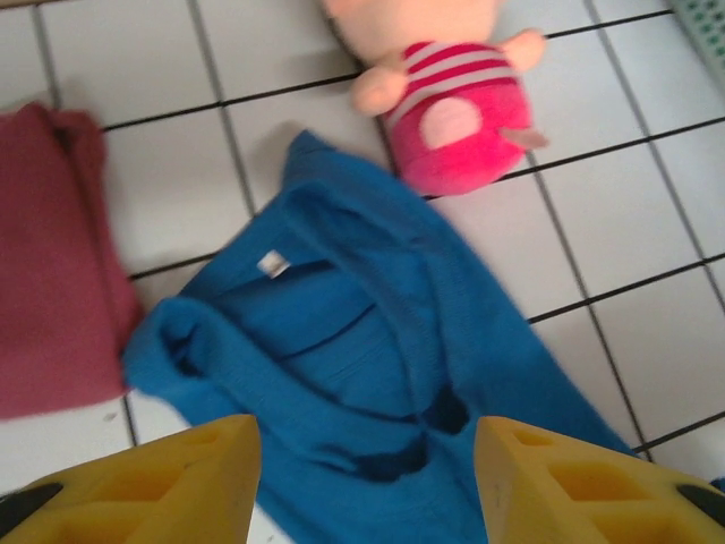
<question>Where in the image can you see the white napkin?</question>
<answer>Not in this picture</answer>
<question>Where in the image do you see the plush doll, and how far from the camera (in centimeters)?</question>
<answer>(453, 102), 24.1 centimeters</answer>
